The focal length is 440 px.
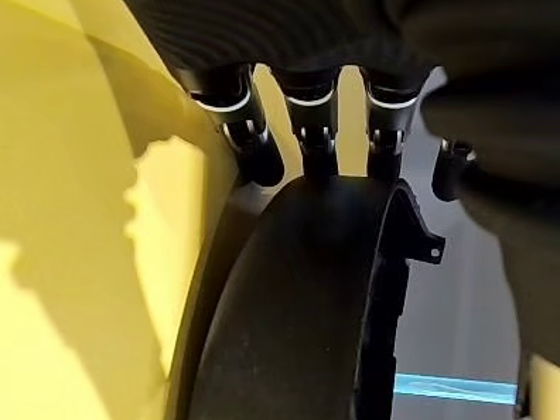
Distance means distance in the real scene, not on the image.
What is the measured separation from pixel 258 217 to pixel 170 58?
72 millimetres

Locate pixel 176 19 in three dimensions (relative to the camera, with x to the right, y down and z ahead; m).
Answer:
(-0.016, -0.030, 0.080)

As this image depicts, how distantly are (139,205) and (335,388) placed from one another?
6.1 cm

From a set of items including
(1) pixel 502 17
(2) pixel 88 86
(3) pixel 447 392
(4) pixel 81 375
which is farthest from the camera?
(3) pixel 447 392

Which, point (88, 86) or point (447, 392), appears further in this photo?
point (447, 392)

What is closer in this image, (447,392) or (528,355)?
(528,355)

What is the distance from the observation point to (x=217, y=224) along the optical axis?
13.2 cm

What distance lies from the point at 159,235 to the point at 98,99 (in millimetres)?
31

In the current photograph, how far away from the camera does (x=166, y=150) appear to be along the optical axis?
0.384ft

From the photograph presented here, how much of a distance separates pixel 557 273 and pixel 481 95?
2.0cm

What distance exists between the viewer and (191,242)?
4.70 inches

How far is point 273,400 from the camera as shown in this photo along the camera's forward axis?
0.335 ft

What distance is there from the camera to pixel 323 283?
0.125m

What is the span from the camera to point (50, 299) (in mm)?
80

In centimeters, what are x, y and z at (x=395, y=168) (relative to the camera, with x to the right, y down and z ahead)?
(4.4, -1.5, 16.7)

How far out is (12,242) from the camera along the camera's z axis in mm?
77

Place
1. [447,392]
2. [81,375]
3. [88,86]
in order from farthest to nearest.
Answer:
[447,392]
[88,86]
[81,375]

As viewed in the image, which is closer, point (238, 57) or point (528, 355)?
point (528, 355)

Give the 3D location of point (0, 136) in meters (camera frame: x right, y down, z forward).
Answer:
(-0.047, -0.012, 0.085)

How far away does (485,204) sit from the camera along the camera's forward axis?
48mm

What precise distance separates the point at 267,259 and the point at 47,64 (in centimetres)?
6.6

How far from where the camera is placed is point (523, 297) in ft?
0.157
